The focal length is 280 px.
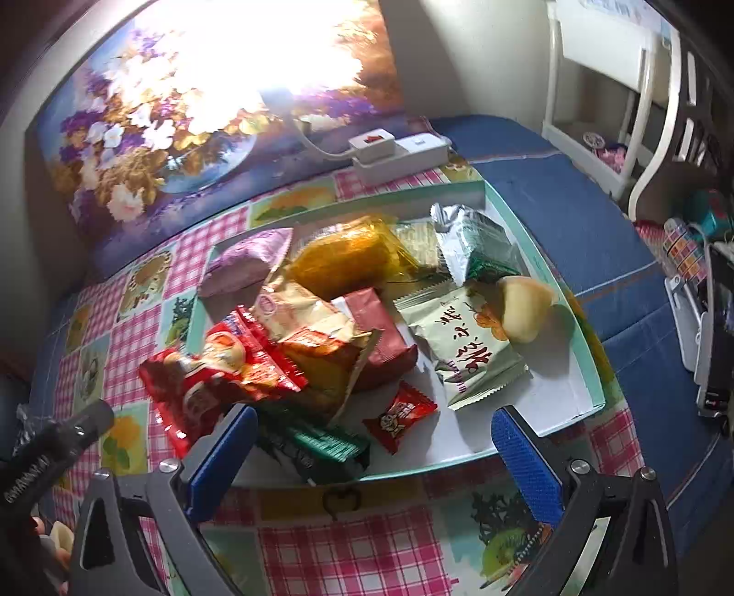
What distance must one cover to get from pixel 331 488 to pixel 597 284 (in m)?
0.286

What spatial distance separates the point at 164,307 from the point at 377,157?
0.321 m

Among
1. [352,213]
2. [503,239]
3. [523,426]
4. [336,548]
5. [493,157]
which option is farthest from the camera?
[493,157]

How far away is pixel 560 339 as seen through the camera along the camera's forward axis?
0.593 feet

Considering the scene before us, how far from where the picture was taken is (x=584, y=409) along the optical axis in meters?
0.151

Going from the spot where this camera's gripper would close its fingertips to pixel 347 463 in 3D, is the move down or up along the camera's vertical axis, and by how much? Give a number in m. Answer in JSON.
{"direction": "down", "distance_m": 0.039}

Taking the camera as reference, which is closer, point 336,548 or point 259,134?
point 336,548

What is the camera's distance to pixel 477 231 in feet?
0.616

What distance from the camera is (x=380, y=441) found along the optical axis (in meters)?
0.173

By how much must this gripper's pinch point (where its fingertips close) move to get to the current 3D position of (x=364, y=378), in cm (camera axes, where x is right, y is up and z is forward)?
(-0.6, 0.1, 4.9)

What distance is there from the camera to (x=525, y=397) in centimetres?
17.3

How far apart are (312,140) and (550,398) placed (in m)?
0.383

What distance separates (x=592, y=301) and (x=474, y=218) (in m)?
0.134

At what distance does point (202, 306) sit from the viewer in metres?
0.242

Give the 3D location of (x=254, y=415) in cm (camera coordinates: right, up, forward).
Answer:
(-4.8, -3.8, 10.4)

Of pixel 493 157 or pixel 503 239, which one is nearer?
pixel 503 239

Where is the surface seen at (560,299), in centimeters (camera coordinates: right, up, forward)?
(14.0, 1.8, 17.6)

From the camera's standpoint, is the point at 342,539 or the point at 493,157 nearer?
the point at 342,539

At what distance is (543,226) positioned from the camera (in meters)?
0.239

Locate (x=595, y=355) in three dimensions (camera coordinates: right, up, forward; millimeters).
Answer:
(181, -26, 175)

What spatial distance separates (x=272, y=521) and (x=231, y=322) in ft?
0.483

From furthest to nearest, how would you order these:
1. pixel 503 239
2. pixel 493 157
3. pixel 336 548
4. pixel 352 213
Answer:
pixel 493 157 > pixel 352 213 > pixel 503 239 > pixel 336 548

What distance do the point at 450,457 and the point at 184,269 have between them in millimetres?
370

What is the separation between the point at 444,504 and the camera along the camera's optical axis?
15.1cm

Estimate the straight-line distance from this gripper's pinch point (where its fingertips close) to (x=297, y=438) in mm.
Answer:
51

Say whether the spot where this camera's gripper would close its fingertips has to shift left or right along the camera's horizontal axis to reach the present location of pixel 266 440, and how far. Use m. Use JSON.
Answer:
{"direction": "left", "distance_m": 0.063}

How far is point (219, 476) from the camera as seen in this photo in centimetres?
7.1
